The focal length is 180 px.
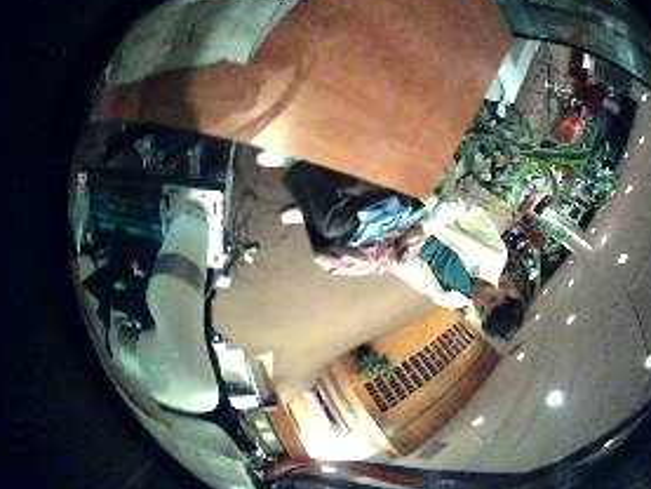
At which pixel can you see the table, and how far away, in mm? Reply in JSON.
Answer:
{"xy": [396, 74], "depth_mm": 193}

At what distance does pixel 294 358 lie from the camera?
3.17 metres

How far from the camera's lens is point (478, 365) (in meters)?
3.21

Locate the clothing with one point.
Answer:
(205, 34)

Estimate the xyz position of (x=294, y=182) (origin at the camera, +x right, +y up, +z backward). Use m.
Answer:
(-0.144, 0.266, -0.766)

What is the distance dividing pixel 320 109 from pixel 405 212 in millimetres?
495

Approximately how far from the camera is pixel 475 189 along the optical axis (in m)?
1.74

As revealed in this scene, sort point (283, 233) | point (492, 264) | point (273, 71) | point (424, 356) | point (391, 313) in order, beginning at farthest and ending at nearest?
point (424, 356) > point (391, 313) > point (283, 233) > point (492, 264) > point (273, 71)

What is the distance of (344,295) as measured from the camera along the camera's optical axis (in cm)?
217.7

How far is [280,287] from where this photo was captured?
170.3 centimetres

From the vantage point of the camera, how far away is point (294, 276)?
1654mm

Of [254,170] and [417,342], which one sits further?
[417,342]

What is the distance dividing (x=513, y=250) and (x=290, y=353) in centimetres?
635.4

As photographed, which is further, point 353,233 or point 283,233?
point 283,233

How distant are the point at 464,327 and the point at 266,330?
17.404 feet

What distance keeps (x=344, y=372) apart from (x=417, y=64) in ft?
16.27

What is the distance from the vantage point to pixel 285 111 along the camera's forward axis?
0.710 ft

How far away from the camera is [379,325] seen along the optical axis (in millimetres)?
3593

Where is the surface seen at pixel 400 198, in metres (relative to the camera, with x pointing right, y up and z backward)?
(0.289, 0.178, -0.631)
